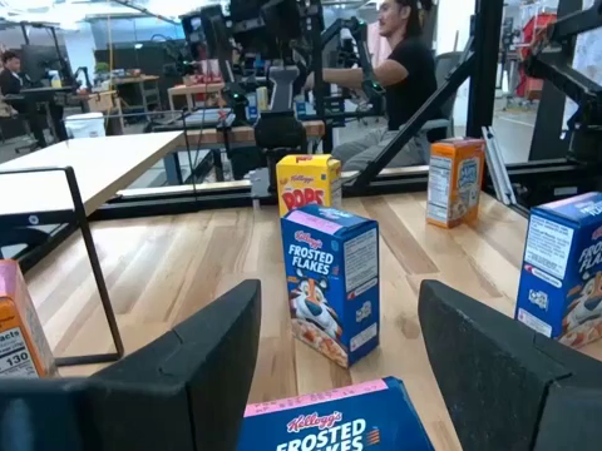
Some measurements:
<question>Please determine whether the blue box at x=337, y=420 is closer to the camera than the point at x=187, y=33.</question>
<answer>Yes</answer>
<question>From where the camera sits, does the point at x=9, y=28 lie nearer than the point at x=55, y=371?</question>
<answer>No</answer>
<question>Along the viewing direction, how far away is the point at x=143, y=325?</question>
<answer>42.3 cm</answer>
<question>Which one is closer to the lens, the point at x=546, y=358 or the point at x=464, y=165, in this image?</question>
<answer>The point at x=546, y=358</answer>
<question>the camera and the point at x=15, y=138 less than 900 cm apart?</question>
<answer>Yes</answer>
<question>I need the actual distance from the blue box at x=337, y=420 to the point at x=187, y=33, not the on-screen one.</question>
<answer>52.6 cm</answer>
